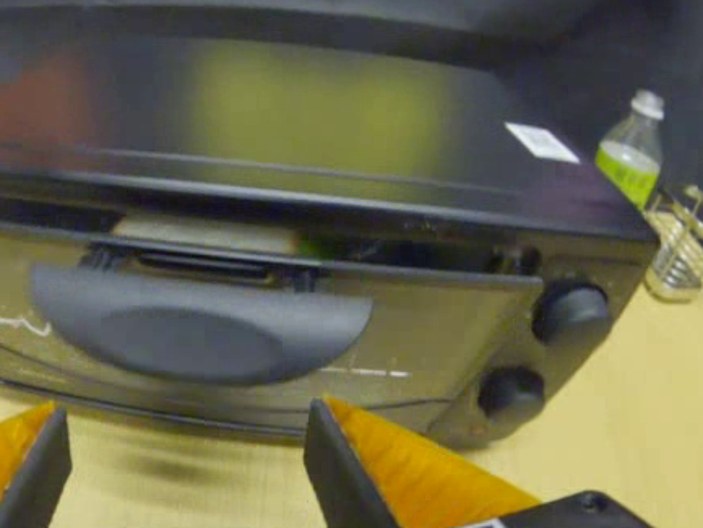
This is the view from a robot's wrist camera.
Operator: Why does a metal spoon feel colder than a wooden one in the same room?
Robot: Metal conducts heat away from your hand faster than wood does.
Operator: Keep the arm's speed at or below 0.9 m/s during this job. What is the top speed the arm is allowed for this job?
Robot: 0.9 m/s
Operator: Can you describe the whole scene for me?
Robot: A black toaster oven with a wide grey handle and round dark knobs sits on a pale yellow surface. To its right are a clear plastic bottle with a green label and a metal wire object. The orange and dark fingers of a gripper show along the bottom edge.
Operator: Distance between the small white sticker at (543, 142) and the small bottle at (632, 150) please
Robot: About 8.2 inches.
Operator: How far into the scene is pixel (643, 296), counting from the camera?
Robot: About 20.6 inches.
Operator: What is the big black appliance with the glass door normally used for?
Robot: Toasting, baking or heating food.
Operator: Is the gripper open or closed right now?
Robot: It is open.
